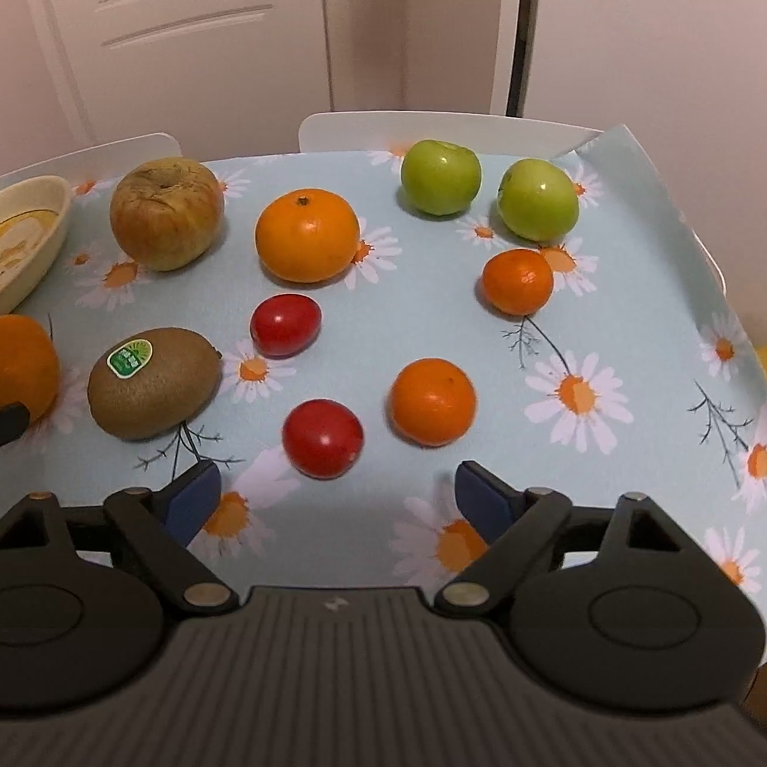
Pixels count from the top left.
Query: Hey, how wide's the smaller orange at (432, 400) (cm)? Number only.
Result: 3.6
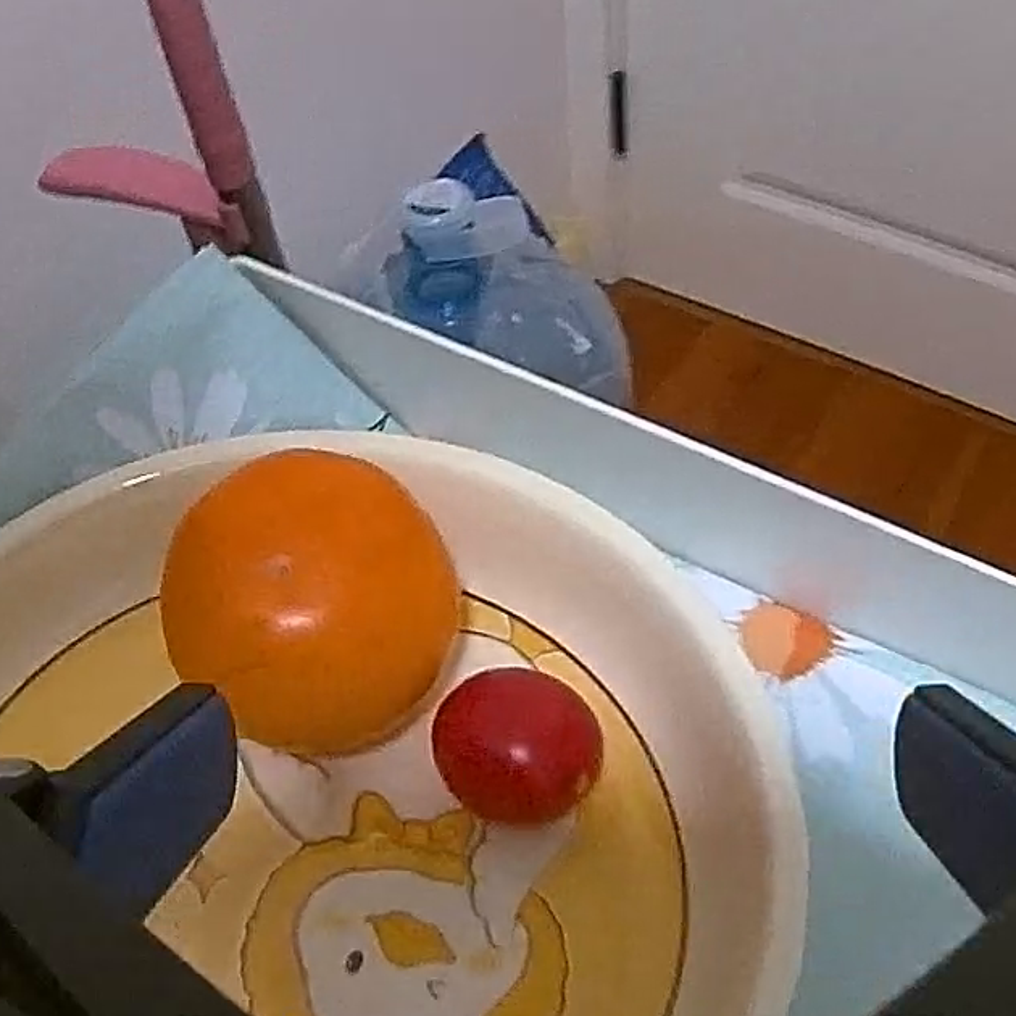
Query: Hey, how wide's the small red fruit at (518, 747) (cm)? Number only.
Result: 3.3
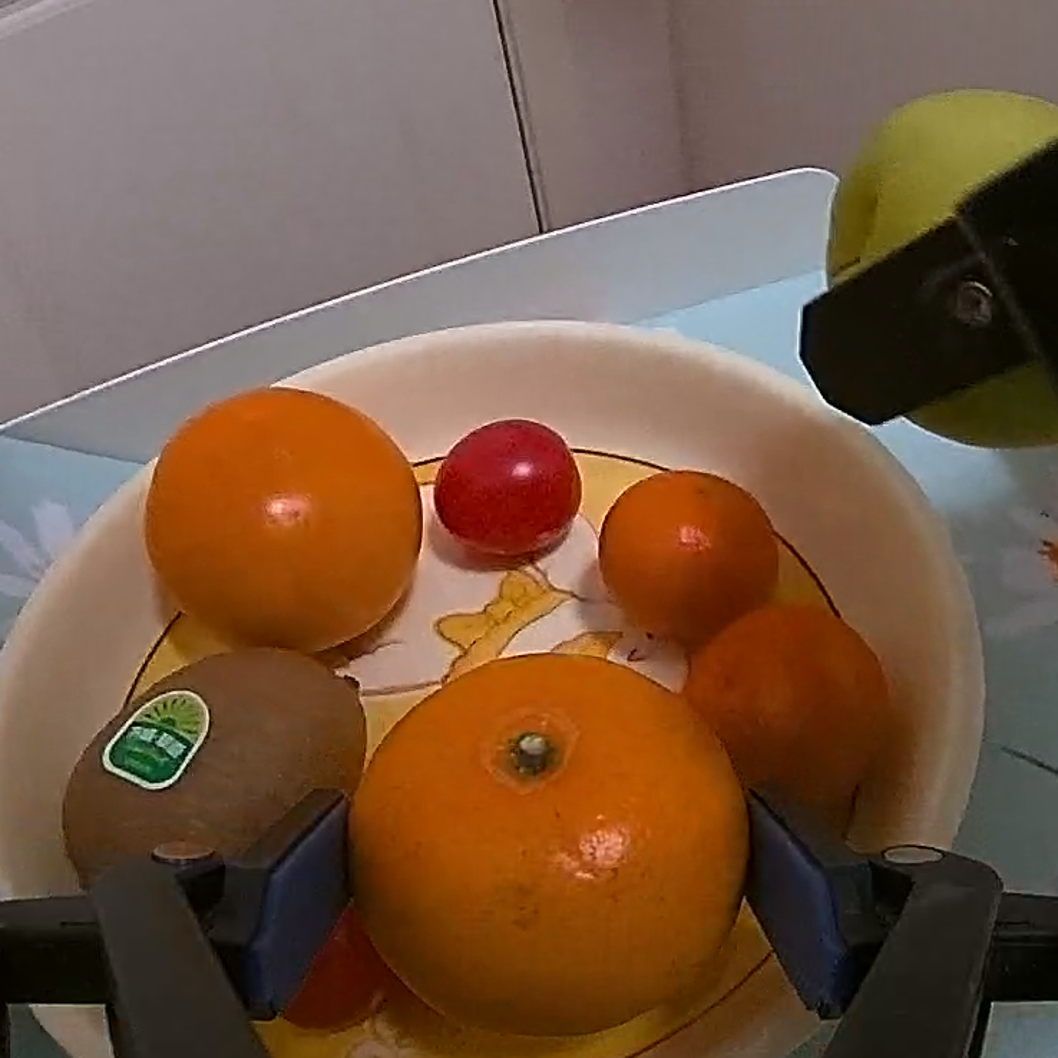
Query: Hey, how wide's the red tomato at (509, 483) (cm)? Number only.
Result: 3.3
